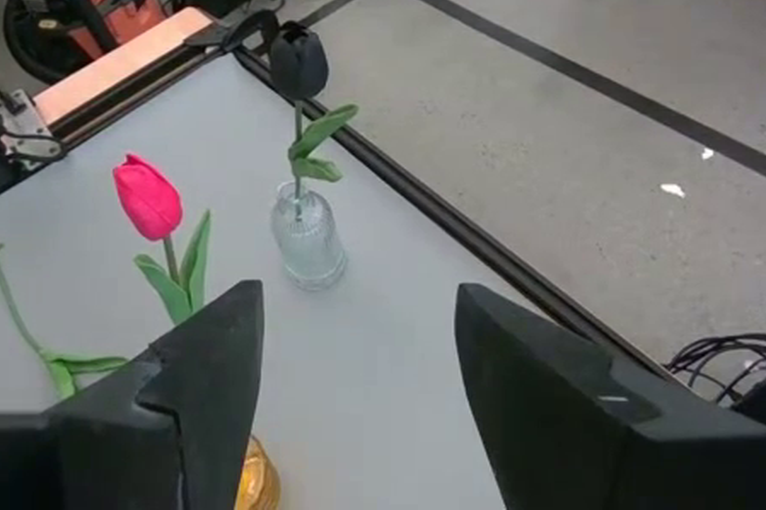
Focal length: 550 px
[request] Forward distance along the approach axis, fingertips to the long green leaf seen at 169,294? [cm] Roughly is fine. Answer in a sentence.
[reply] The gripper's remaining advance to be level with the long green leaf seen at 169,294 is 17 centimetres.
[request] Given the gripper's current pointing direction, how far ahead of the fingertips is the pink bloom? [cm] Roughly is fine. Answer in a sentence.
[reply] Looking down the gripper's axis, the fingertips are behind the pink bloom by 16 centimetres.
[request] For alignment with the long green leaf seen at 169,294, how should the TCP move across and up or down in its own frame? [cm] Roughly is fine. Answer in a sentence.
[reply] The in-plane displacement from the gripper axis to the long green leaf seen at 169,294 amounts to 9 centimetres to the left and 10 centimetres down.
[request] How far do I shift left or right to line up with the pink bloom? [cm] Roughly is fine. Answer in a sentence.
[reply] Measured sideways from the fingers, the position of the pink bloom is 9 centimetres to the left.
